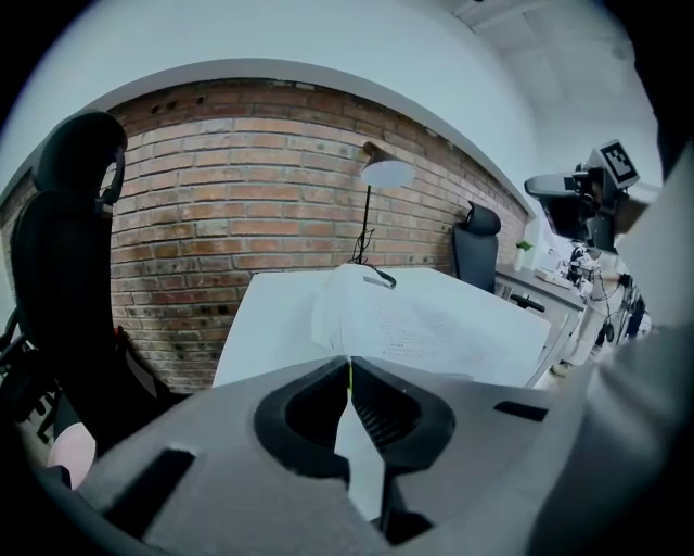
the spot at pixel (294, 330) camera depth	282 mm.
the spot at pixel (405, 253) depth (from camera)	778 mm.
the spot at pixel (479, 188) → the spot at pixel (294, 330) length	1369 mm.
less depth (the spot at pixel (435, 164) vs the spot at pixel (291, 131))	The spot at pixel (291, 131).
